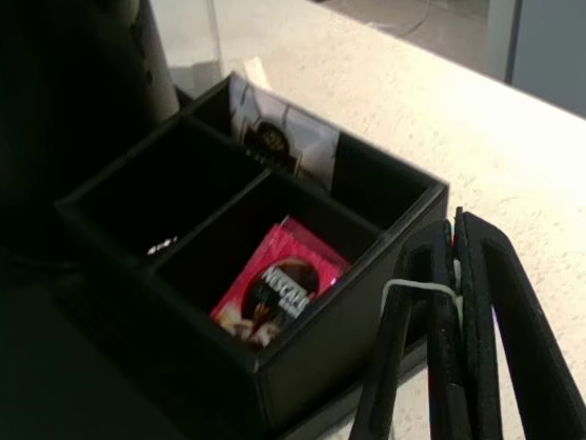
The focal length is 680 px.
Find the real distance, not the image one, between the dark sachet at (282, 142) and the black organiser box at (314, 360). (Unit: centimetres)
13.2 centimetres.
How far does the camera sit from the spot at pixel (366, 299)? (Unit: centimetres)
29.8 centimetres.
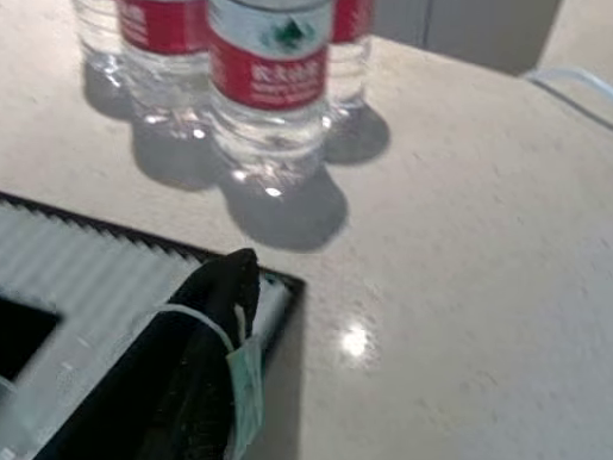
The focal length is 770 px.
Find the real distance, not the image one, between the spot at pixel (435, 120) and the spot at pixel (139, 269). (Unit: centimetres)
33.4 centimetres.
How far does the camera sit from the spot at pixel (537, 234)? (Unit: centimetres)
43.7 centimetres.
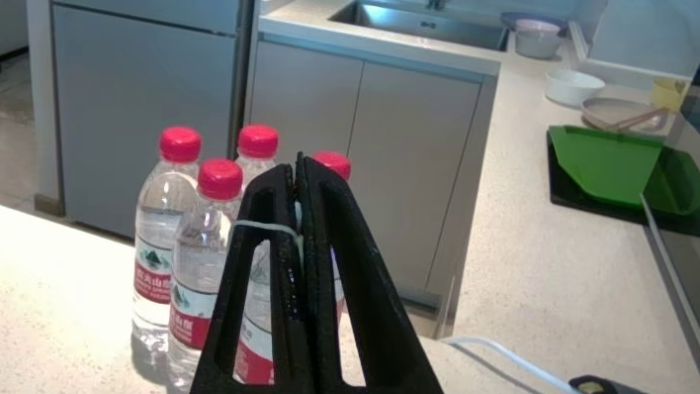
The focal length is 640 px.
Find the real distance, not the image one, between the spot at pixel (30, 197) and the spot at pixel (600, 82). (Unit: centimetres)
184.8 centimetres.
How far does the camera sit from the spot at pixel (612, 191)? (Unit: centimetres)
94.7 centimetres.
